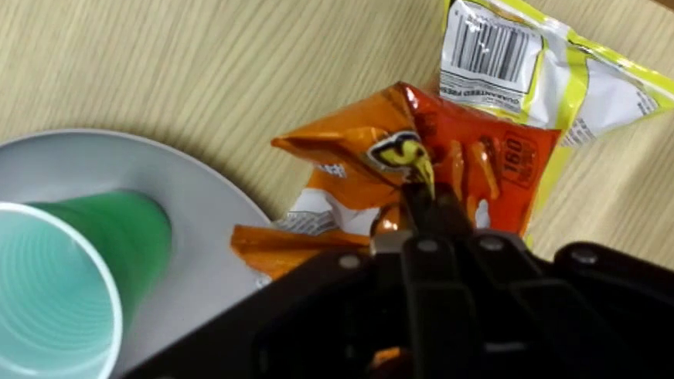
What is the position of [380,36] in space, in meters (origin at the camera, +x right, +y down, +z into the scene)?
(0.024, -0.084, 0.309)

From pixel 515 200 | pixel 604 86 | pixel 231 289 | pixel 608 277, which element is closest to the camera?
pixel 608 277

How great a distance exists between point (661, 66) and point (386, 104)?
21.4 cm

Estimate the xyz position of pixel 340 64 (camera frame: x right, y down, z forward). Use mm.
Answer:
(2, -70, 313)

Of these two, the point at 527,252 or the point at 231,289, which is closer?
the point at 527,252

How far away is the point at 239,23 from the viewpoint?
1.020 ft

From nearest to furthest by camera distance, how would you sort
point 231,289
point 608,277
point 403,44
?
1. point 608,277
2. point 403,44
3. point 231,289

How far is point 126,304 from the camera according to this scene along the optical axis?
0.767 feet

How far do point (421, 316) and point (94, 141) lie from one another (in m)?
0.280

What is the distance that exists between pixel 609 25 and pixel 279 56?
0.179 m

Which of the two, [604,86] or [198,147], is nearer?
[604,86]

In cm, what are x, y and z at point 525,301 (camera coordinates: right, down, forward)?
(3.3, 2.0, 10.1)

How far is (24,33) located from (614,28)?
12.83 inches

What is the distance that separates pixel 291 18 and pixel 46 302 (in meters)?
0.192

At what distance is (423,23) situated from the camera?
30.6cm

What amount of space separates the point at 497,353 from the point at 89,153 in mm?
290

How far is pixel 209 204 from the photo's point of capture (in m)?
0.330

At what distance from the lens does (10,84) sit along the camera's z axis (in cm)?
32.0

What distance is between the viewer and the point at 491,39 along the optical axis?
25.2 centimetres

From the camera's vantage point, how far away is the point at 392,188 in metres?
0.175

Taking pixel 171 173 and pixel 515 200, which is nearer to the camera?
pixel 515 200

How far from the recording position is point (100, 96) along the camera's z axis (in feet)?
1.051

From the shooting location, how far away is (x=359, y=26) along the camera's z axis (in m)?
0.308
